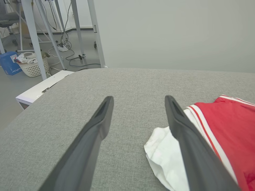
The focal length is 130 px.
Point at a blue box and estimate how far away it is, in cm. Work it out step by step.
Position in the image: (8, 63)
Edge pixels: (5, 52), (14, 74)
Span in the image = sqrt((14 - 5)^2 + (74 - 52)^2) = 24 px
Actual span ≈ 22.1 cm
Depth = focal length * actual span / span in the image = 130 * 22.1 / 24 = 119.7 cm
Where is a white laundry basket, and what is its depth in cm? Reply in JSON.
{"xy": [33, 67], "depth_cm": 113.4}
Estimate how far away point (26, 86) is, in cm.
106.9
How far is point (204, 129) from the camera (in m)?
0.202
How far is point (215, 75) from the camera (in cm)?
36.4
